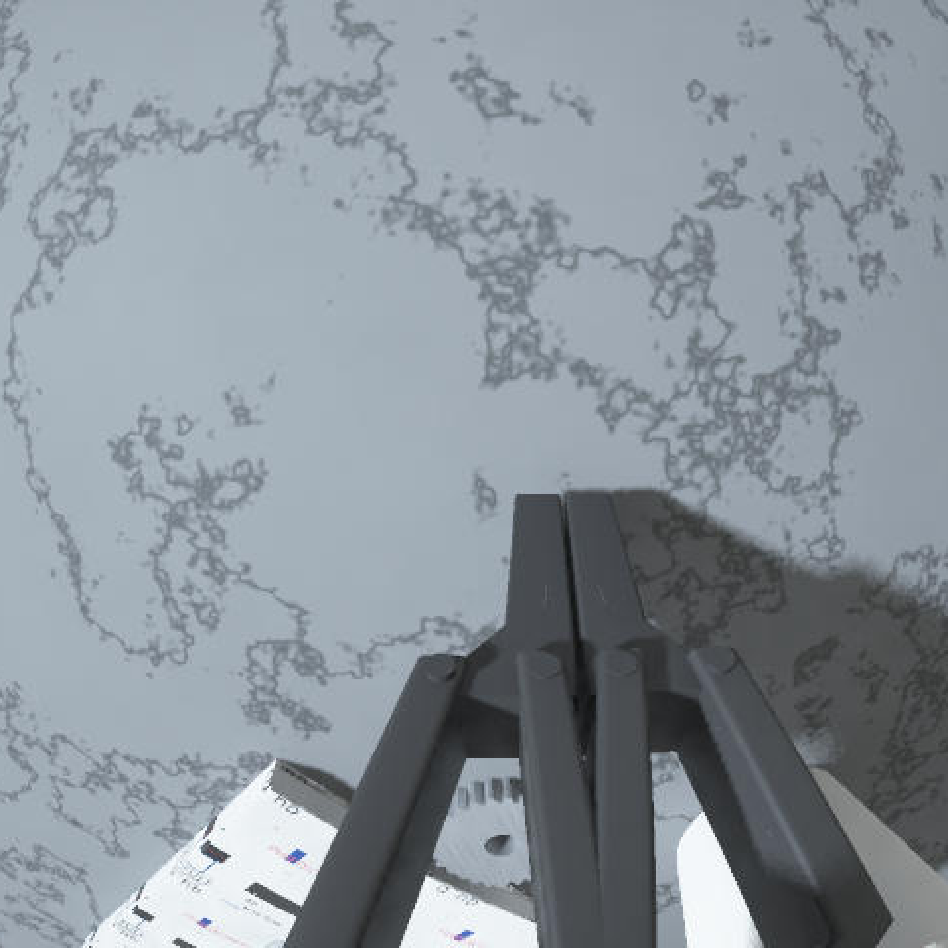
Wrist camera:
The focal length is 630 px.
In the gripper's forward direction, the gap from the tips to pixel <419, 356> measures 0.017 metres.
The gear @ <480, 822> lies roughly 0.088 metres from the fingertips.
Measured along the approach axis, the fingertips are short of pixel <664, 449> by 0.014 metres.
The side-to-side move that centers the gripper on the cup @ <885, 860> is 0.088 metres right.
